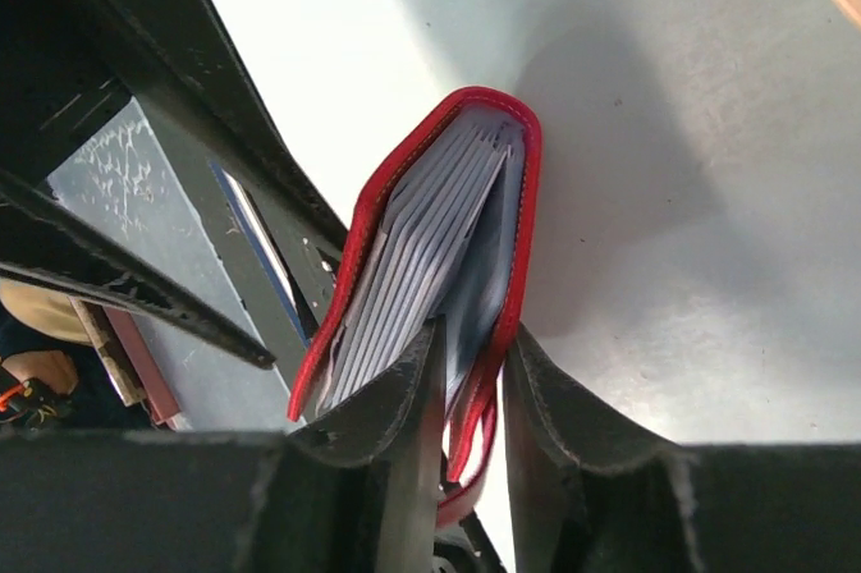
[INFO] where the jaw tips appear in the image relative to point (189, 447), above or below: above
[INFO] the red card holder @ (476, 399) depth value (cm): 14
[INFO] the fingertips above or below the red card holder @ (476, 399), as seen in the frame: above
